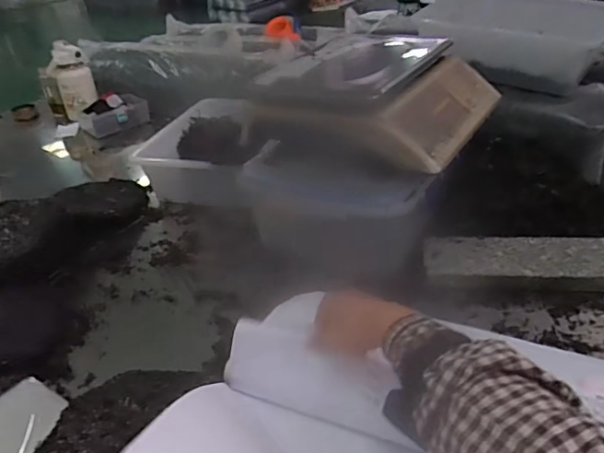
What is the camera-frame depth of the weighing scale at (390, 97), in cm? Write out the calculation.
Opposite edges: (263, 72), (468, 141)
True span across the line of sight ≈ 36.5 cm
Apparent span = sqrt((468 - 263)^2 + (141 - 72)^2) = 216 px
Focal length ≈ 510 px
Distance from the camera = focal length * true span / apparent span = 510 * 36.5 / 216 = 86.2 cm
